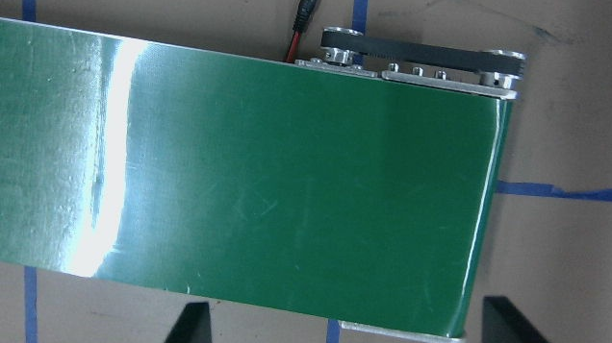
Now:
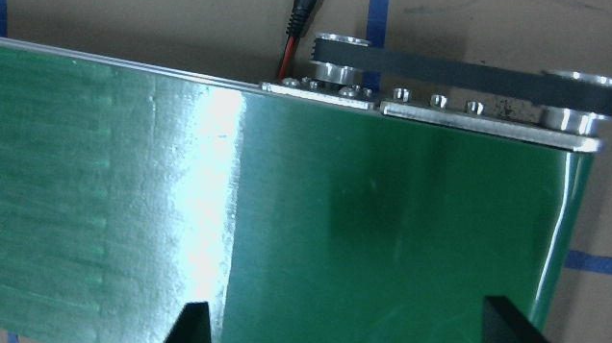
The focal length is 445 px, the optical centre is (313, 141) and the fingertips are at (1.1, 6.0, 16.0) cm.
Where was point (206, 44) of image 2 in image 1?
[225, 36]
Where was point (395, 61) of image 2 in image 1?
[382, 45]
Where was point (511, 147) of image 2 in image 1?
[465, 98]
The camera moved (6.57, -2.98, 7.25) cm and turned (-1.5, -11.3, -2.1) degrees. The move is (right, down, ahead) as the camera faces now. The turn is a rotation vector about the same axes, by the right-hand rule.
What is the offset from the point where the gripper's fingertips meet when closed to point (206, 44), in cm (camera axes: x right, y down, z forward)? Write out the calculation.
Match in image 1: (225, 36)
Lens distortion: small
Corrected for the turn = (225, 36) rotated by (1.5, 11.3, 2.1) degrees = (318, 24)
Disparity in x = 318 - 206 = 112 px
Pixels from centre = 318 - 313 = 5 px
Depth = (focal length × move right - pixels from centre × move ahead) / disparity = (445 × 6.57 - 5 × 7.25) / 112 = (2923.65 - 36.25) / 112 = 2887.4 / 112 = 25.8 cm
Right of the camera = (x - centre x) × depth / focal length = (206 - 313) × 25.8 / 445 = -6.2 cm
Down from the camera = (y - centre y) × depth / focal length = (44 - 141) × 25.8 / 445 = -5.6 cm
From the fingertips = (right, down, depth) - fingertips = (-6.2, -5.6, 25.8) - (1.1, 6.0, 16.0) = (-7.3, -11.6, 9.8) cm
Between the fingers? no
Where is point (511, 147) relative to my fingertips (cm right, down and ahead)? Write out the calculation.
Match in image 1: (465, 98)
Lens distortion: small
Corrected for the turn = (465, 98) rotated by (1.5, 11.3, 2.1) degrees = (574, 89)
Disparity in x = 574 - 511 = 63 px
Pixels from centre = 574 - 313 = 261 px
Depth = (focal length × move right - pixels from centre × move ahead) / disparity = (445 × 6.57 - 261 × 7.25) / 63 = (2923.65 - 1892.25) / 63 = 1031.4 / 63 = 16.4 cm
Right of the camera = (x - centre x) × depth / focal length = (511 - 313) × 16.4 / 445 = 7.3 cm
Down from the camera = (y - centre y) × depth / focal length = (147 - 141) × 16.4 / 445 = 0.2 cm
From the fingertips = (right, down, depth) - fingertips = (7.3, 0.2, 16.4) - (1.1, 6.0, 16.0) = (6.2, -5.8, 0.4) cm
Between the fingers? no
